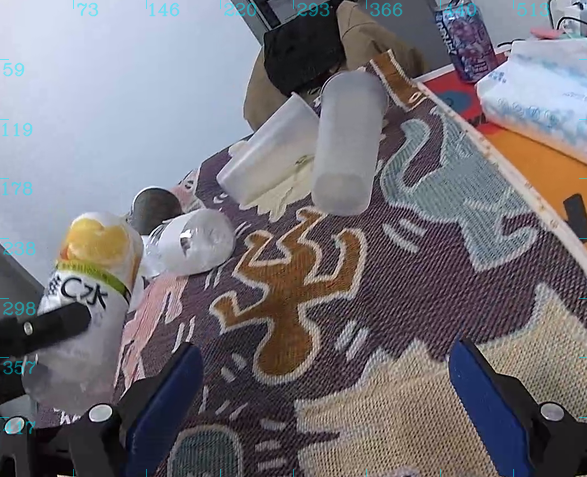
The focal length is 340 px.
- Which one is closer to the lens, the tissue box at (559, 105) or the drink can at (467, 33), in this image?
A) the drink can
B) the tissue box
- B
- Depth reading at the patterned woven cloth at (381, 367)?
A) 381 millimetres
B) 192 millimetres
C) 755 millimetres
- B
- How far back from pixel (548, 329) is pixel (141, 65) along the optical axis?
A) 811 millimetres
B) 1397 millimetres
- B
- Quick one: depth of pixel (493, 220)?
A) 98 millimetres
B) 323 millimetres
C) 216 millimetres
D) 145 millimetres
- C
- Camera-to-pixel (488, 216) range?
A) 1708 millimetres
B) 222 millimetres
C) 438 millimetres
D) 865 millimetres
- B
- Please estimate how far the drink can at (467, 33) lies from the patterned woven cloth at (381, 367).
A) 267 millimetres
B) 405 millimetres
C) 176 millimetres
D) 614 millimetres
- B
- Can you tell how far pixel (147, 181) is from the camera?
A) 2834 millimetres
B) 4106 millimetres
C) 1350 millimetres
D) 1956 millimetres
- D
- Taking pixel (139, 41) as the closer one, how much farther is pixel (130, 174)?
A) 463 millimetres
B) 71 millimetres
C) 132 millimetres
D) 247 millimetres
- A
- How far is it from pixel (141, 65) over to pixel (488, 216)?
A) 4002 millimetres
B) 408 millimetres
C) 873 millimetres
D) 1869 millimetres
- D
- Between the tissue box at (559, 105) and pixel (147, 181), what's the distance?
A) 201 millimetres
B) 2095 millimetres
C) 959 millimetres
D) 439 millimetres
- B
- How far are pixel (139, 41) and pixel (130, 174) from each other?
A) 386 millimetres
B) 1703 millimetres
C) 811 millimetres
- C
